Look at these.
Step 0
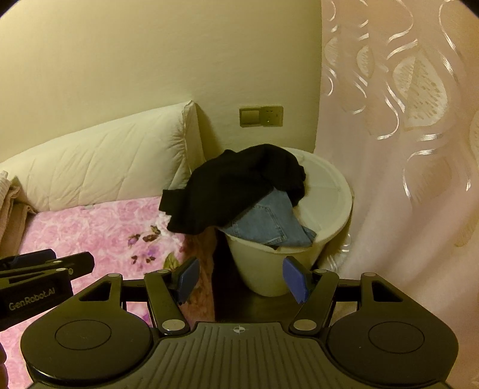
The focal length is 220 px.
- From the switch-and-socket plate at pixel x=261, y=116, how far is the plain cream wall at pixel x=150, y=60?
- Approx. 51.8 centimeters.
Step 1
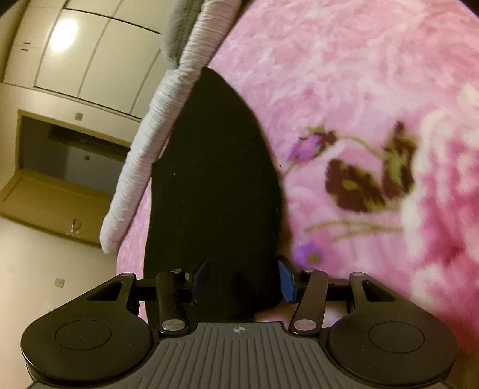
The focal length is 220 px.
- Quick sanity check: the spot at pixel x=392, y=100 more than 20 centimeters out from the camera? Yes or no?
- No.
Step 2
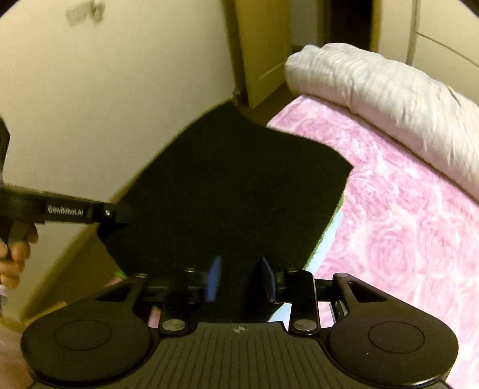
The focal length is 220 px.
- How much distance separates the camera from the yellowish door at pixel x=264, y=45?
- Approx. 126.8 centimeters.
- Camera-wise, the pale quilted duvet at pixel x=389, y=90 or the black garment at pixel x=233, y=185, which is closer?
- The black garment.
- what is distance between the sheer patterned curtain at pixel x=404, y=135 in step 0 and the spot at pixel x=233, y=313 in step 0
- Approx. 104.9 centimeters.
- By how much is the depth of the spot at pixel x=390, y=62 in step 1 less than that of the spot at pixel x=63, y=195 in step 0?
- 68.8 centimeters.
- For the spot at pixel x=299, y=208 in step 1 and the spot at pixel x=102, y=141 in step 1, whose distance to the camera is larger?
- The spot at pixel x=102, y=141 in step 1.
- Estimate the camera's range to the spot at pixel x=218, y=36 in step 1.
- Approx. 54.5 centimeters.
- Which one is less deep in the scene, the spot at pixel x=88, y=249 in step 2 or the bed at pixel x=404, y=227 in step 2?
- The bed at pixel x=404, y=227 in step 2.
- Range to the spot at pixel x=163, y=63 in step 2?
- Approx. 94.9 centimeters.
